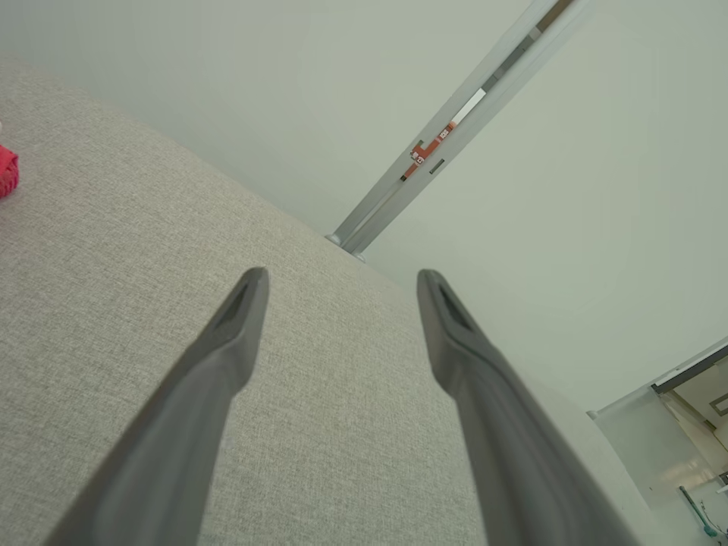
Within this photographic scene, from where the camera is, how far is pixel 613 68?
0.640 m

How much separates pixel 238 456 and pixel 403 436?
0.142 m

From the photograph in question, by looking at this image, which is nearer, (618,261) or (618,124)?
(618,124)

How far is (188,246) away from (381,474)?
0.219m

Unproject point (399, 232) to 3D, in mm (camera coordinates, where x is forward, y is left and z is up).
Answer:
(798, -74, 88)

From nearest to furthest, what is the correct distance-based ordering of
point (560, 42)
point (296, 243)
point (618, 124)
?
point (296, 243) → point (560, 42) → point (618, 124)

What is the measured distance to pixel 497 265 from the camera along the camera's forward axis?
85.5 cm

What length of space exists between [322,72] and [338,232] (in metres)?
0.312

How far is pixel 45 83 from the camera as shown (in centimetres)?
30.7

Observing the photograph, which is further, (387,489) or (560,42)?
(560,42)

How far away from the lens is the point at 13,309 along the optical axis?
169 mm

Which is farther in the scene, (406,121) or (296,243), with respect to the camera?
(406,121)

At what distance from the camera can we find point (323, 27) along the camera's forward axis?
576 millimetres

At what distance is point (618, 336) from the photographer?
99.6cm

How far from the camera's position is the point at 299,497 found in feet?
0.691

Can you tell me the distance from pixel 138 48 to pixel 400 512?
738 millimetres

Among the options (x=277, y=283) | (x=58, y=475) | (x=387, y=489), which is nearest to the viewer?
(x=58, y=475)

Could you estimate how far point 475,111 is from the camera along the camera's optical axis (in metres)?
0.669

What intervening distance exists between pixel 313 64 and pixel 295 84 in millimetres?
45

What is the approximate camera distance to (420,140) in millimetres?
696

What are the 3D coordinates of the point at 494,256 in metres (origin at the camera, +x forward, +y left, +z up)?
(0.843, -0.284, 0.037)

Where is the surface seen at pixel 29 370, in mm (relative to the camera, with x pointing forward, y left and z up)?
(158, 157, -46)

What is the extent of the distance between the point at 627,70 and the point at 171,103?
2.600 ft
